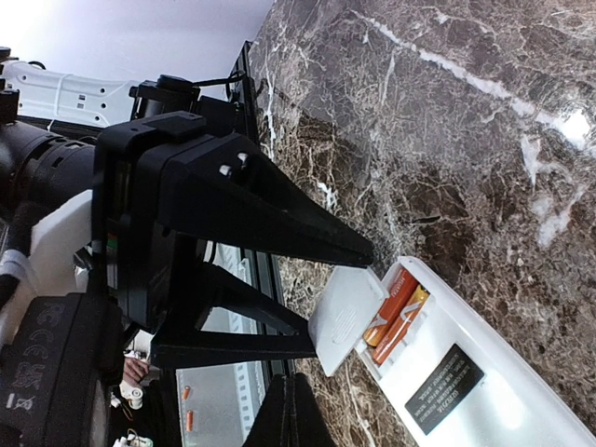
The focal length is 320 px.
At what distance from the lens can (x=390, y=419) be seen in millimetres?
135

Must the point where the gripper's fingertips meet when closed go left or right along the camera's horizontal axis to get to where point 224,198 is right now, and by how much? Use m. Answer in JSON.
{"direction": "left", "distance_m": 0.019}

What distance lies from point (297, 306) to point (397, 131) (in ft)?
0.467

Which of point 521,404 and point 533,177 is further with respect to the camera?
point 533,177

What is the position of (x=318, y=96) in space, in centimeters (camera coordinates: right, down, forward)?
(2.5, -10.6, 24.9)

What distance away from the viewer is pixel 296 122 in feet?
0.920

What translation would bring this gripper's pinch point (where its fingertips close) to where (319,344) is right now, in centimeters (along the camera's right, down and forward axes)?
(1.3, 0.1, 4.2)

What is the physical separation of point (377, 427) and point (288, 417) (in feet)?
0.349

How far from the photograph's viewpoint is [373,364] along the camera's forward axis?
0.445ft

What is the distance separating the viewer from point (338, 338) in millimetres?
123

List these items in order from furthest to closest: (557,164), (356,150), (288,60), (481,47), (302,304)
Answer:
1. (288,60)
2. (302,304)
3. (356,150)
4. (481,47)
5. (557,164)

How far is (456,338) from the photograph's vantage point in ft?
0.323

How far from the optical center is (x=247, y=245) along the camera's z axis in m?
0.102

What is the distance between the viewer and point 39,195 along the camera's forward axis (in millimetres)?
106

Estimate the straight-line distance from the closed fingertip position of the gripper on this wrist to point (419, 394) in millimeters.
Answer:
54

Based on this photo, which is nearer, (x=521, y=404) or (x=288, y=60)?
(x=521, y=404)

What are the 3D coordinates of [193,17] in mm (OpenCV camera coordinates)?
(-167, -359, 457)

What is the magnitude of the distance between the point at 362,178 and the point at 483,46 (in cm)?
10.3

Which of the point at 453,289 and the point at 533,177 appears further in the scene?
the point at 453,289

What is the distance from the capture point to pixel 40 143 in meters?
0.116

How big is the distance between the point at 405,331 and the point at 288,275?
0.458ft

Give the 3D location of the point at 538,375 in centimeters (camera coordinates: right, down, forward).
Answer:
(8.6, 5.2, 7.8)

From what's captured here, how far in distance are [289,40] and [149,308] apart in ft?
1.098

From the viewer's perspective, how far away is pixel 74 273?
0.094 meters

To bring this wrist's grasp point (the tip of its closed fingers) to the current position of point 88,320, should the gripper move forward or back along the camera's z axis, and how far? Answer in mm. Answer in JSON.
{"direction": "back", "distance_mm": 31}

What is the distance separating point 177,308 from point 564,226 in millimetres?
162

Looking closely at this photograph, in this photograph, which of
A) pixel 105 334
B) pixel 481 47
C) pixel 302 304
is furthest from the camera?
pixel 302 304
